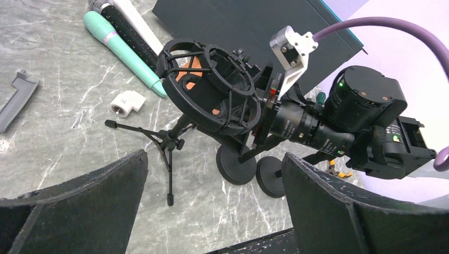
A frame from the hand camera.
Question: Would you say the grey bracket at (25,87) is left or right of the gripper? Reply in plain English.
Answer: Should be left.

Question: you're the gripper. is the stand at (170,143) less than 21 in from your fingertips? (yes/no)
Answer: Yes.

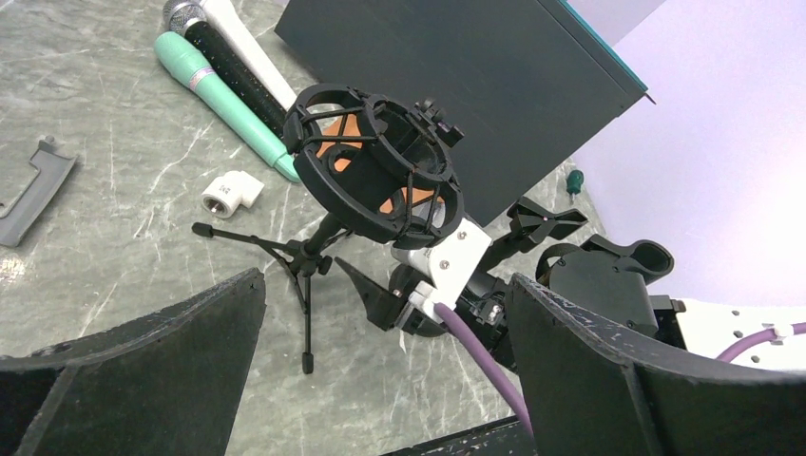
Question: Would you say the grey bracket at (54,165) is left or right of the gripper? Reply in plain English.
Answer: Should be left.

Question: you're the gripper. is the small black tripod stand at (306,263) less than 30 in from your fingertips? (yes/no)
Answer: Yes.

